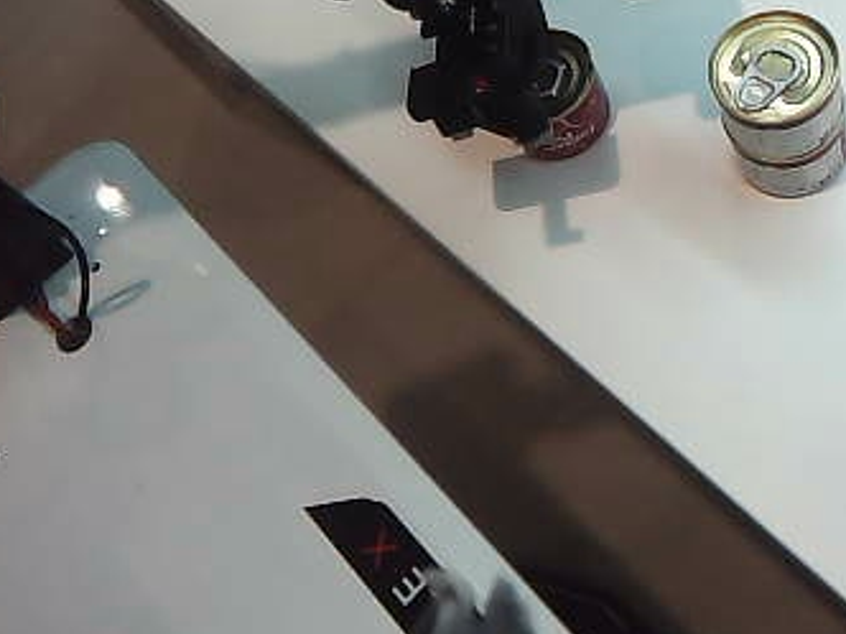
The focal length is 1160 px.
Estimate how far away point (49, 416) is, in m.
0.572
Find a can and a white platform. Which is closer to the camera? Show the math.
Can: at (773, 62), depth ≈ 48.1 cm
White platform: at (133, 533), depth ≈ 52.9 cm
Compare the depths: 48.1 < 52.9
Closer: can
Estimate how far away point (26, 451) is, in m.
0.565
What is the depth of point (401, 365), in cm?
138.7
